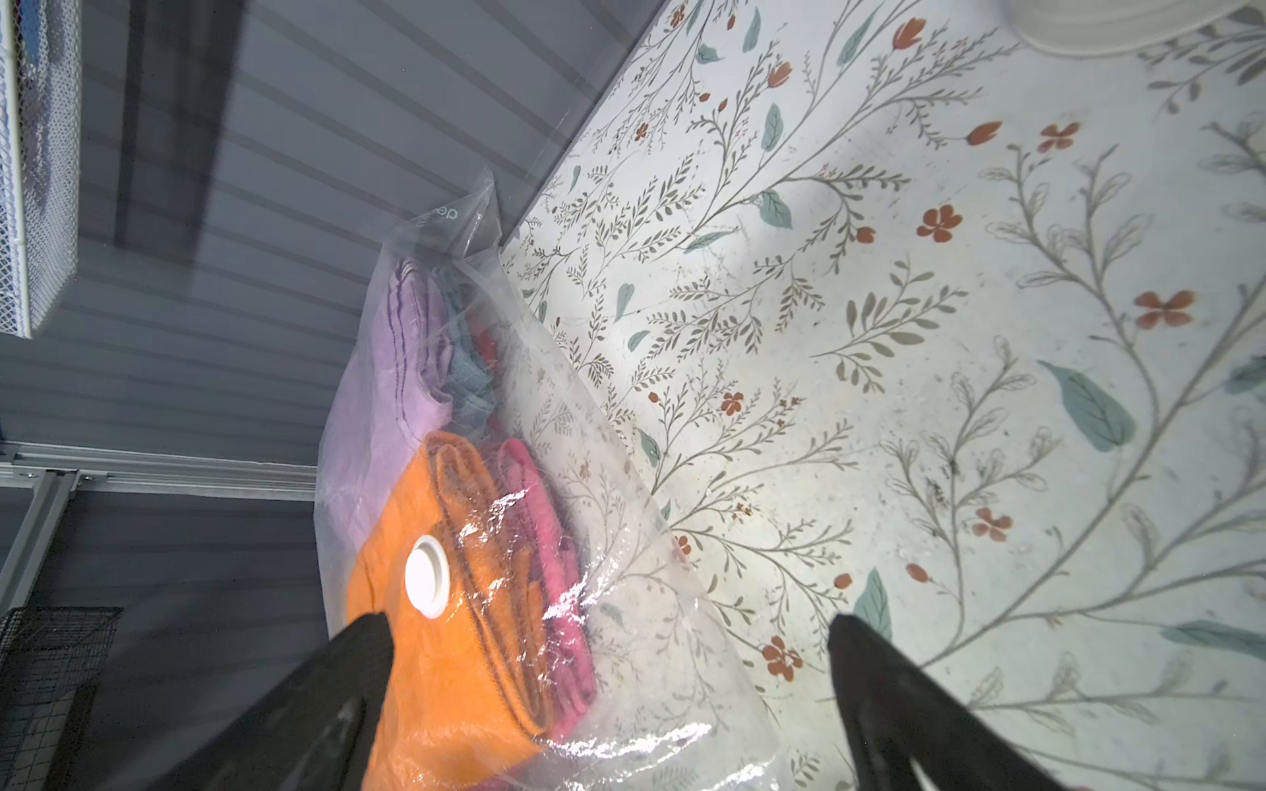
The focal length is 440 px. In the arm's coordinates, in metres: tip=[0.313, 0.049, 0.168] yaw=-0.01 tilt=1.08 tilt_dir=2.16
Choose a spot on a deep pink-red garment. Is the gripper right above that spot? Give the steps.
Deep pink-red garment: at (529, 515)
Where the gripper would land: (875, 603)
Gap right in the image: about -0.234 m
Gap up in the image: about 0.048 m
Image right, in the arm's axes = (cos(yaw), sin(yaw)) = (cos(-0.01), sin(-0.01)) = (1.000, -0.010)
Image up, in the arm's axes = (-sin(yaw), cos(yaw)) = (0.010, 1.000)
Move = gap right * image right + gap up * image up = -0.234 * (1.000, -0.010) + 0.048 * (0.010, 1.000) = (-0.234, 0.050) m
Target = tip + move = (0.313, 0.049) + (-0.234, 0.050) = (0.079, 0.099) m
Length of the move = sqrt((-0.234)^2 + 0.050^2) = 0.239 m
Lined up (within 0.02 m)? 0.239 >= 0.02, so no
